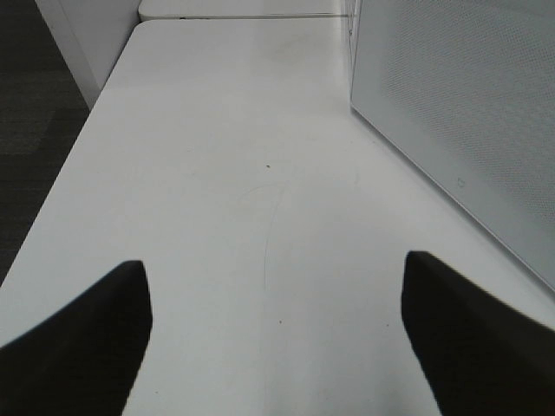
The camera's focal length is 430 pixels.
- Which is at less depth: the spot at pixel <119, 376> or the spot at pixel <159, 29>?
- The spot at pixel <119, 376>, by the look of it.
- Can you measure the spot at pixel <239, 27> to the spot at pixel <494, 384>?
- That's roughly 685 millimetres.
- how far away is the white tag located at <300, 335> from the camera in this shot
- I can't find the white tag in this picture.
